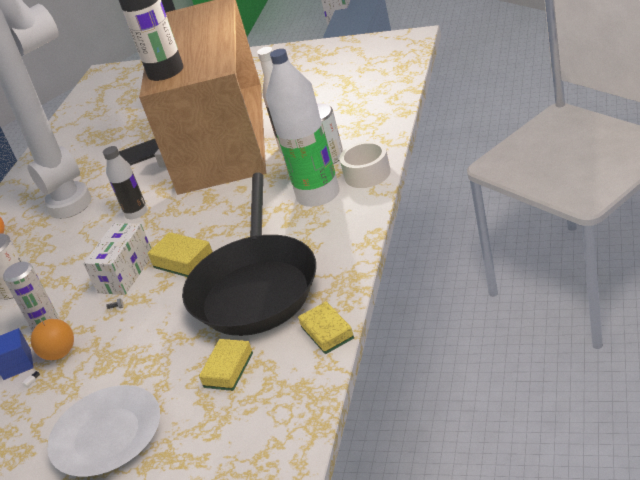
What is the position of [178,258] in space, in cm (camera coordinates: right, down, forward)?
(-25.9, 3.4, 178.8)

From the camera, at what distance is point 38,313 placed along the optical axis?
5.690 feet

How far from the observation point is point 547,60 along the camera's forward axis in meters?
4.001

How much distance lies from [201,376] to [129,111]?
3.422 feet

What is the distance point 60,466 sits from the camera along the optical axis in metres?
1.473

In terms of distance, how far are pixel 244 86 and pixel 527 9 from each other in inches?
96.67

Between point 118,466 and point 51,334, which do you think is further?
point 51,334

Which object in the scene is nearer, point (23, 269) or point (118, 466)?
point (118, 466)

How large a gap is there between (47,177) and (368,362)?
1211 millimetres

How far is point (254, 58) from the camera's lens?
2.466 m

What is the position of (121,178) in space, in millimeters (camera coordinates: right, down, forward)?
(-395, -122, 1942)

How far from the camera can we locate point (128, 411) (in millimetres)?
1549

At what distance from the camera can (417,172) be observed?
3.579 m

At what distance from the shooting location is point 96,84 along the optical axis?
256.2 cm

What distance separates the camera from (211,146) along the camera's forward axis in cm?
197.3

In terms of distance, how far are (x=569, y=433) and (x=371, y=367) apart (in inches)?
24.10

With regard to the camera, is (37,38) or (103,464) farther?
(37,38)
